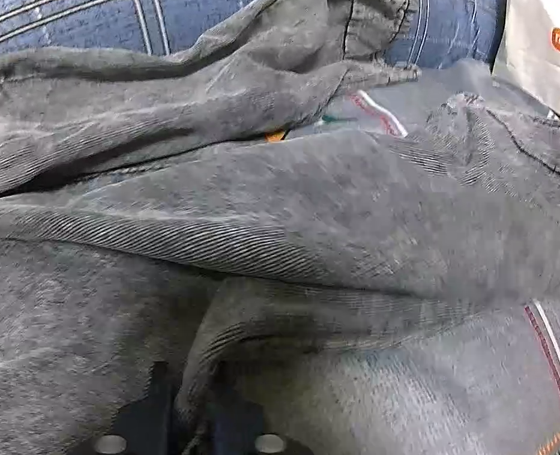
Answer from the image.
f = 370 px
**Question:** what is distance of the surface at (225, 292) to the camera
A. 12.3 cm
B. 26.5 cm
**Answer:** A. 12.3 cm

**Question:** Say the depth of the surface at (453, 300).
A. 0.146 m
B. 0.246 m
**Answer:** A. 0.146 m

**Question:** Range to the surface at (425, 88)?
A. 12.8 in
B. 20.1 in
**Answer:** A. 12.8 in

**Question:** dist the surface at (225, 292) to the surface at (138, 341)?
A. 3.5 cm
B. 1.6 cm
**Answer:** A. 3.5 cm

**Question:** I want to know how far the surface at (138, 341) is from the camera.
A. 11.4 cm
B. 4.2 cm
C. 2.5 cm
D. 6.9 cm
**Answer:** A. 11.4 cm

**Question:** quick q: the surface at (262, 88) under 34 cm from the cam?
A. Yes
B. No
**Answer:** A. Yes

